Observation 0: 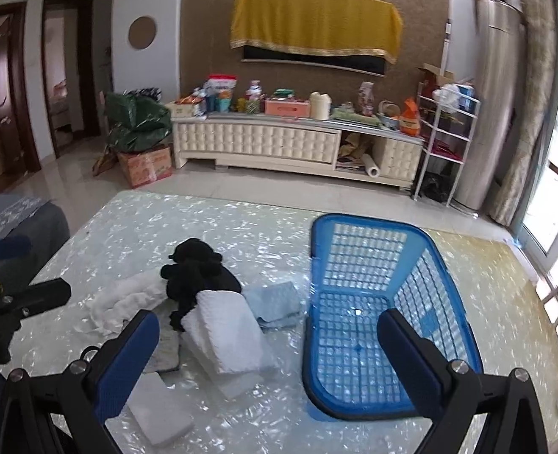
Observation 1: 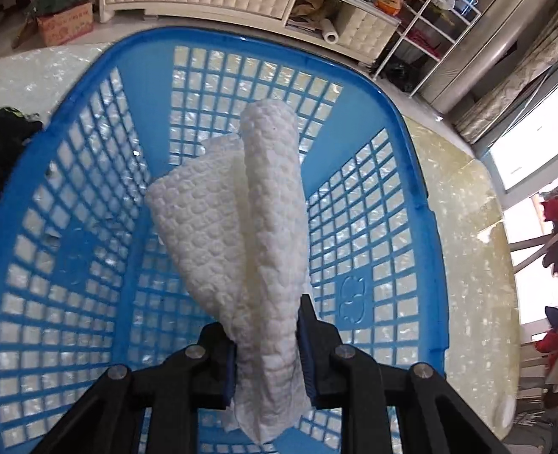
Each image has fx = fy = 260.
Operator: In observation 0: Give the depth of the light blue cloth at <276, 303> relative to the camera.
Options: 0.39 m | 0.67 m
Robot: 0.39 m
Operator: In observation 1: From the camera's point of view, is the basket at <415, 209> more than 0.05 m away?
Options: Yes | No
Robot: Yes
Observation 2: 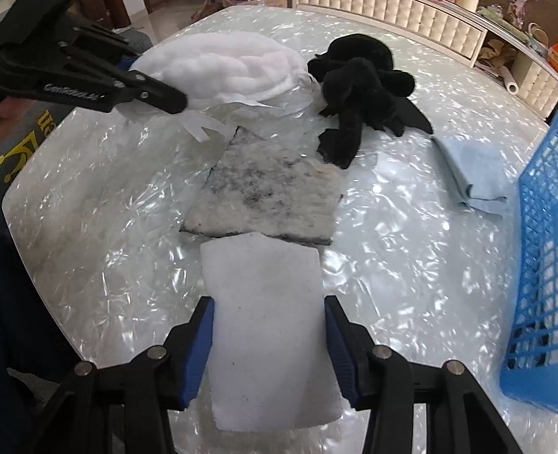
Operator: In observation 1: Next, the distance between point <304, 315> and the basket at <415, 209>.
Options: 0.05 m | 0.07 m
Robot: 0.07 m
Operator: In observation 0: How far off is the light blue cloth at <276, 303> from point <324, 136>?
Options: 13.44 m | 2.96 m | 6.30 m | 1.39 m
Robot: 1.39 m
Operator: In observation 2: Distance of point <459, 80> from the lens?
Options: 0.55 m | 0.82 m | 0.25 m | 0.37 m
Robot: 0.25 m
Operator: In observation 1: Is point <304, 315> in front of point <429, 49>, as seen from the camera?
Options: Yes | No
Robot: Yes
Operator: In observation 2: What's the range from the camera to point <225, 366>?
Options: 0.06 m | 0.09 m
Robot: 0.09 m
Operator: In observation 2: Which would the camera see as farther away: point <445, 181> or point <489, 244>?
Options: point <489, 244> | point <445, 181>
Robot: point <445, 181>
